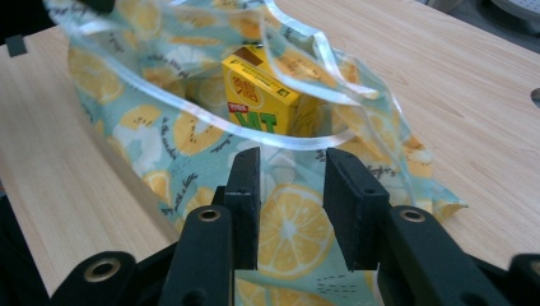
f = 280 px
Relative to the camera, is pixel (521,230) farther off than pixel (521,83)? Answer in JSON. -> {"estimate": false}
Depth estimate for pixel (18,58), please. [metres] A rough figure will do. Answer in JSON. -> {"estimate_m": 0.37}
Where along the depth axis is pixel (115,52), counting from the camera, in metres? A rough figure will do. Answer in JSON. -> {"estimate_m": 0.20}
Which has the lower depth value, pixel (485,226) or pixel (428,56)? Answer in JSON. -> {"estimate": "pixel (485,226)"}
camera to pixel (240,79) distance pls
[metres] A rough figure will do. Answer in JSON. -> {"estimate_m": 0.19}
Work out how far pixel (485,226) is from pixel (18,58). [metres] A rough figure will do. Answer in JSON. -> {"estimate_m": 0.57}
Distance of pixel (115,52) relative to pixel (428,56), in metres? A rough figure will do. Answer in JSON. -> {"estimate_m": 0.37}
